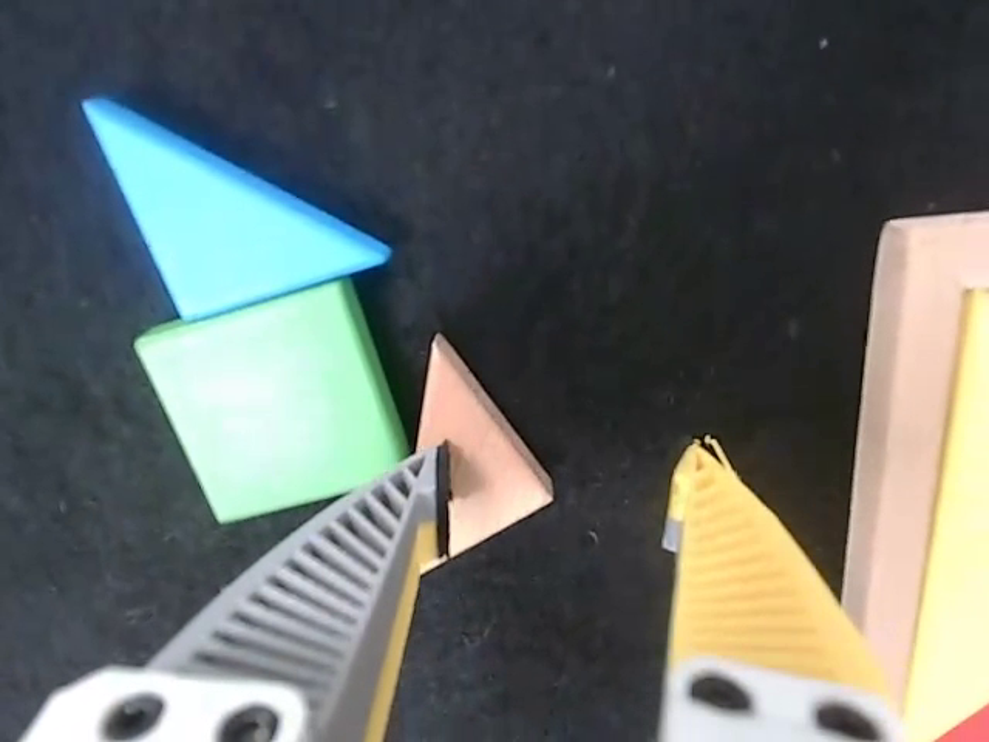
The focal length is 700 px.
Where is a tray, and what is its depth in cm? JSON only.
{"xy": [898, 462], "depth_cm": 11.9}
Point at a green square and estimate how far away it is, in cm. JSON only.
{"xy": [263, 398], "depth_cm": 11.2}
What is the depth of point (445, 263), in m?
0.11
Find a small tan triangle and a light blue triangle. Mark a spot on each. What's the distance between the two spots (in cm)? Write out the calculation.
Small tan triangle: at (481, 458), depth ≈ 12.2 cm
Light blue triangle: at (217, 224), depth ≈ 10.4 cm
Gap in the image plane ≈ 5.4 cm
Depth gap = 12.2 − 10.4 = 1.8 cm
Distance = √(gap in the image plane² + depth gap²) = √(5.4² + 1.8²) = 5.7 cm
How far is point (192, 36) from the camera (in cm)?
10.3
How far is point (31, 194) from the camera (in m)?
0.11
